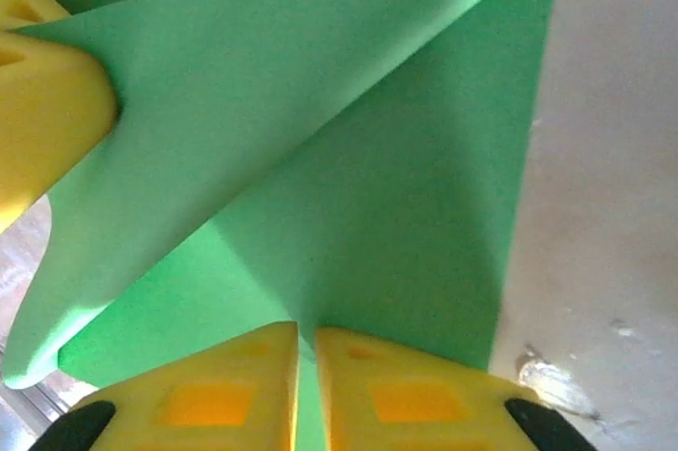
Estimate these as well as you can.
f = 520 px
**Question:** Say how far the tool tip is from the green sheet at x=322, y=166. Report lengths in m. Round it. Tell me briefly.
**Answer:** The straight-line distance between the gripper tips and the green sheet at x=322, y=166 is 0.04 m.

